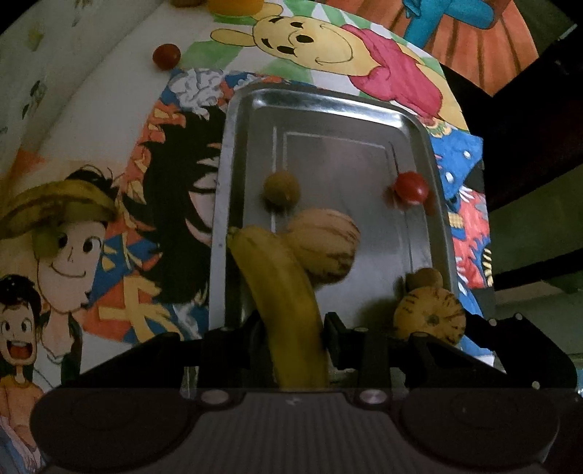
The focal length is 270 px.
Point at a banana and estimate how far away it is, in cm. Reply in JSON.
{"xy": [280, 287], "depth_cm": 13.6}
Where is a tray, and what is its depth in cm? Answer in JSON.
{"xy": [345, 147], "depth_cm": 23.8}
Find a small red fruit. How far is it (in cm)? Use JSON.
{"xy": [410, 186], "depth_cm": 21.8}
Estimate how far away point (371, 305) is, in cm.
20.6
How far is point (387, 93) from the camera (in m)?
0.276
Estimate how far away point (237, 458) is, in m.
0.039
